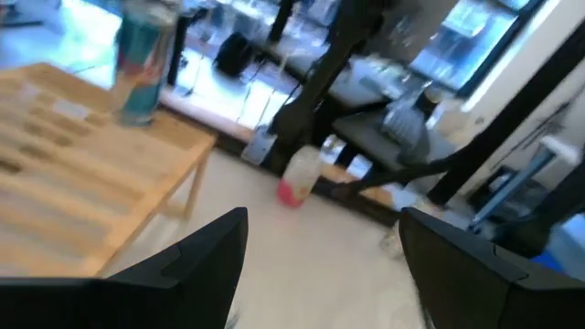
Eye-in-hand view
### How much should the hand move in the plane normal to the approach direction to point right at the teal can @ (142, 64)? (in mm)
176 millimetres left, 52 millimetres up

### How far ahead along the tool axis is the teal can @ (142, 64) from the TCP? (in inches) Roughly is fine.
about 9 inches

